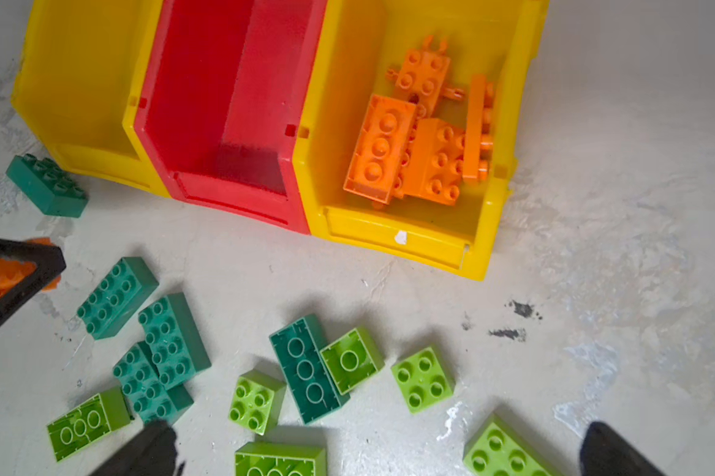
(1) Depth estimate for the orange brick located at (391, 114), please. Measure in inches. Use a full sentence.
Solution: The distance from the camera to the orange brick located at (391, 114) is 10.8 inches.
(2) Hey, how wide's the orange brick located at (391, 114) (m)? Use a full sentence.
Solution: To grasp the orange brick located at (391, 114), the gripper must open about 0.032 meters.
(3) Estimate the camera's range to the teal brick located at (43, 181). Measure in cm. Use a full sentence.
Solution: Seen from the camera, the teal brick located at (43, 181) lies at a depth of 36.2 centimeters.
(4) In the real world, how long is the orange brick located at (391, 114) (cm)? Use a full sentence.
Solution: Measured end to end, the orange brick located at (391, 114) is approximately 6.4 centimeters.
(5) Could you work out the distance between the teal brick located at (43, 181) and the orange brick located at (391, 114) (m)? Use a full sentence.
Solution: A string stretched from the teal brick located at (43, 181) to the orange brick located at (391, 114) would measure 0.316 meters.
